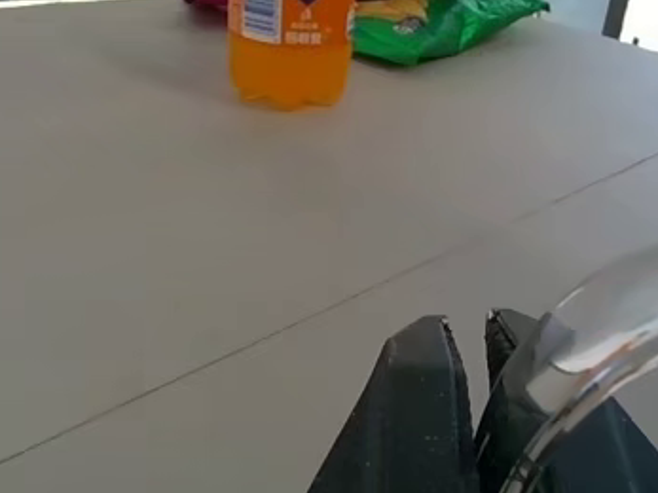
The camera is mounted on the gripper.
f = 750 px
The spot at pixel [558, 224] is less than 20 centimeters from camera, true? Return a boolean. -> false
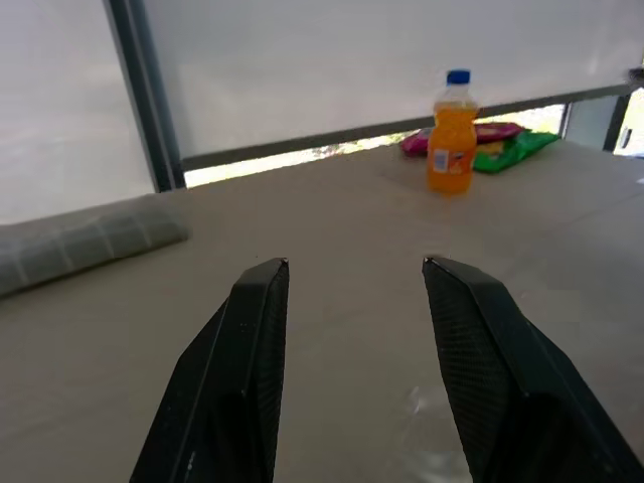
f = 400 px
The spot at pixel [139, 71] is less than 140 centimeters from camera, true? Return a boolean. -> true
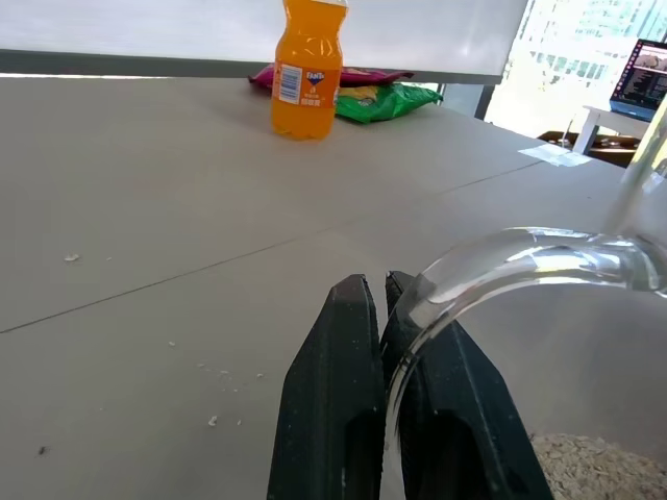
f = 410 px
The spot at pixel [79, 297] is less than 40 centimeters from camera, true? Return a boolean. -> true
